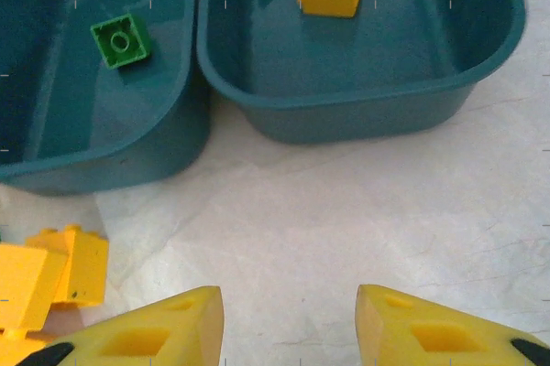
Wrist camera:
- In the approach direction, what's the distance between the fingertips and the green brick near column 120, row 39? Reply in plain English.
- Along the tool axis, the green brick near column 120, row 39 sits beyond the tool tip by 21.9 centimeters.
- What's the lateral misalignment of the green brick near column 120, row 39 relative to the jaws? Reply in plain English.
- The TCP must translate sideways to align with the green brick near column 120, row 39, by 12.6 centimeters to the left.
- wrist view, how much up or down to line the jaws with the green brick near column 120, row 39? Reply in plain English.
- On the wrist cam picture, the green brick near column 120, row 39 is away from where the fingers aim, vertically, by 4.0 centimeters up.
